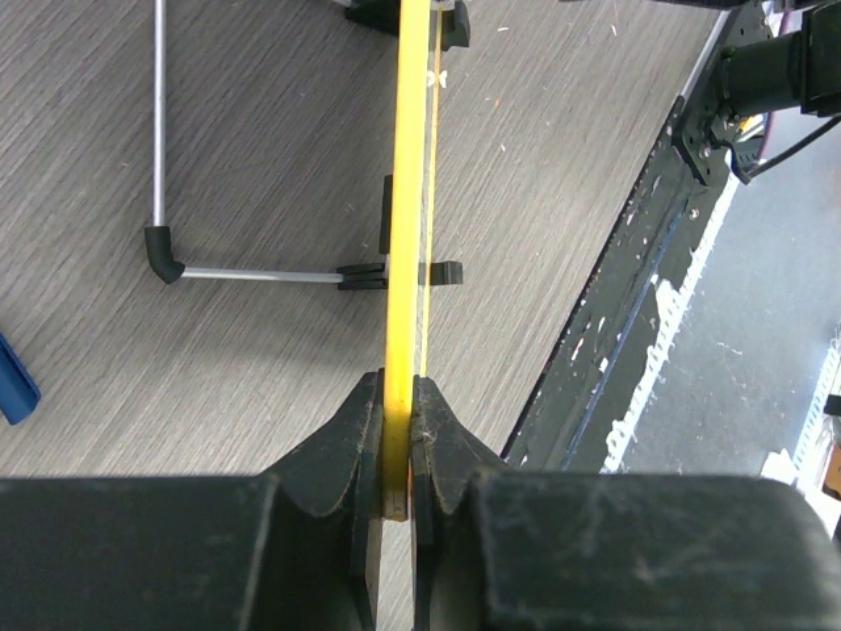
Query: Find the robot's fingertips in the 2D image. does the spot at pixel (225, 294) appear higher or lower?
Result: Higher
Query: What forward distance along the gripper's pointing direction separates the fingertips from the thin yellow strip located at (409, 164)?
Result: 0.5 inches
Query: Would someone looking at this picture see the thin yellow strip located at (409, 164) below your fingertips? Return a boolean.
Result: False
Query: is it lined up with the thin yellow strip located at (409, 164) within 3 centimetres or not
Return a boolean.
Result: False
